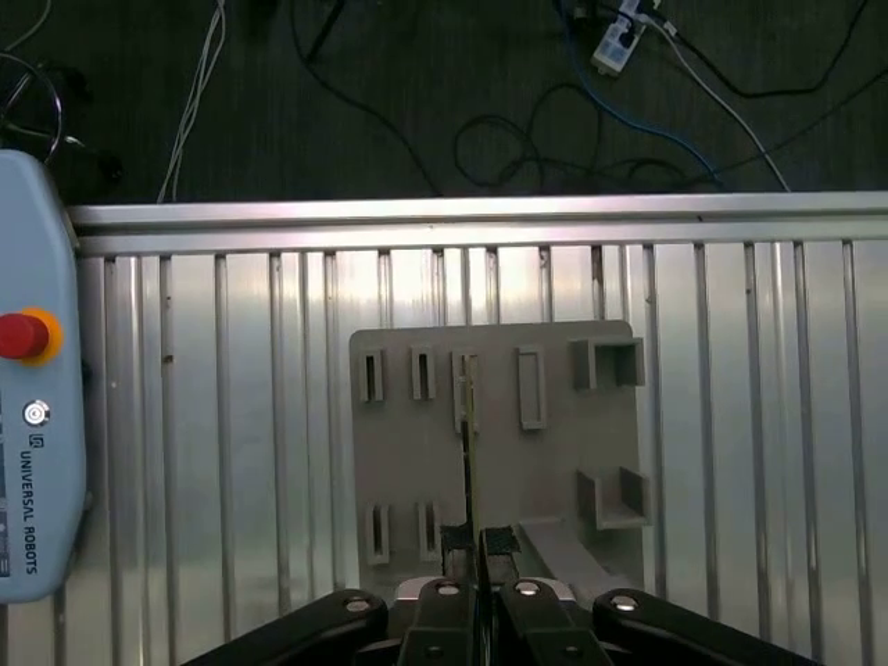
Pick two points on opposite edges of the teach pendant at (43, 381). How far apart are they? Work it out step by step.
Real span ≈ 28.1 cm
Edge pixels: (43, 169), (43, 597)
Span in pixels = 597 - 169 = 428 px
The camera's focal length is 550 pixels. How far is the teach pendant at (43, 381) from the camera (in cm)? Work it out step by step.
Distance from the camera = focal length · real span / span in pixels = 550 · 28.1 / 428 = 36.1 cm
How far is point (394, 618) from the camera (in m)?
0.110
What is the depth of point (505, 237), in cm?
41.0
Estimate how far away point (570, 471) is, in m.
0.398
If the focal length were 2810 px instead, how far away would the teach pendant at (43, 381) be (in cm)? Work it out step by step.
Distance from the camera = focal length · real span / span in pixels = 2810 · 28.1 / 428 = 184.5 cm
